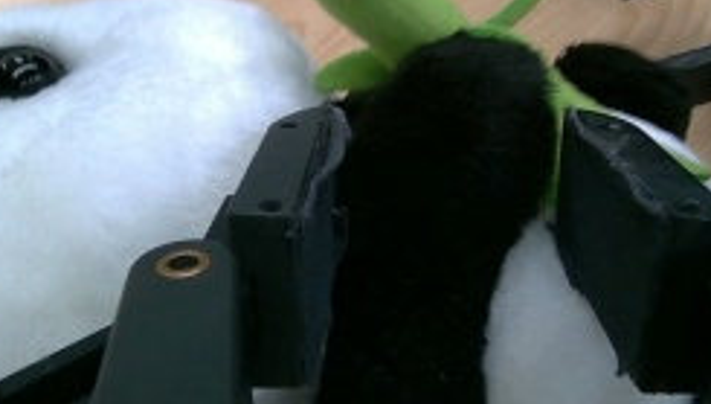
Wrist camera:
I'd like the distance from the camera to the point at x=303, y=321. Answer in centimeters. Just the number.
7.7
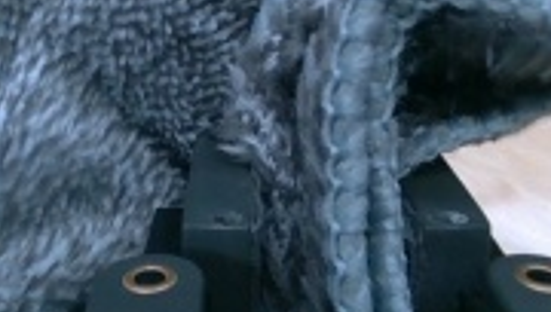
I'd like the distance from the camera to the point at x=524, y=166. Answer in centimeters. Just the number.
20.2
